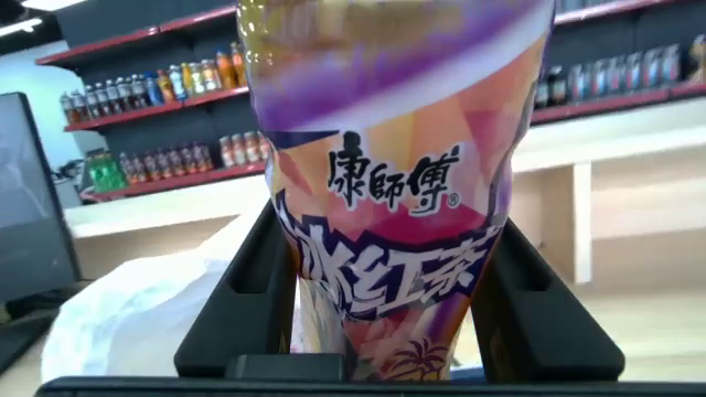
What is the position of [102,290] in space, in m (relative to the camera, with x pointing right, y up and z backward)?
(-0.281, -0.107, -0.406)

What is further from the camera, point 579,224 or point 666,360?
point 579,224

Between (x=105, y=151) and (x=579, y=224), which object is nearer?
(x=579, y=224)

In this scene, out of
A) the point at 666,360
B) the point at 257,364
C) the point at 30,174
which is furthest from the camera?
the point at 30,174

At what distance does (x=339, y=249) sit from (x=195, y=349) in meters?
0.033

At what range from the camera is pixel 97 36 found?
5.993 feet

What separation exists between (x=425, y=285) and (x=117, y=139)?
97.52 inches

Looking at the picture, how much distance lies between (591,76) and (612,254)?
1.492m

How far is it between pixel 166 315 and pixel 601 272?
22.45 inches

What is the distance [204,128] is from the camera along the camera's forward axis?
206.8 cm

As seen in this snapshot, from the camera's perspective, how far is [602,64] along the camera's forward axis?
162.7 centimetres

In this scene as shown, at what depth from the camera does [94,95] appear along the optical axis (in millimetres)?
1796

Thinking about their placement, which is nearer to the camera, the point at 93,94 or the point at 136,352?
the point at 136,352

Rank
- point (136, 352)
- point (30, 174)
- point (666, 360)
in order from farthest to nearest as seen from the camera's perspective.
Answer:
1. point (30, 174)
2. point (136, 352)
3. point (666, 360)

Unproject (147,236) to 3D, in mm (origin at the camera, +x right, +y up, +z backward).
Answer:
(-369, -73, -653)

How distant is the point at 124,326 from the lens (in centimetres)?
42.5

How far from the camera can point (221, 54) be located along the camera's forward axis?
5.738ft

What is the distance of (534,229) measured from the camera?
0.552 meters

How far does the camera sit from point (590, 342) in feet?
0.226

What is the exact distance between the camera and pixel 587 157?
0.398 metres

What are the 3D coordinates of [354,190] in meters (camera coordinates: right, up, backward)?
(0.001, 0.001, -0.067)

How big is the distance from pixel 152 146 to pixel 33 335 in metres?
1.728

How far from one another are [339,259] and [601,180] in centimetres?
55.7
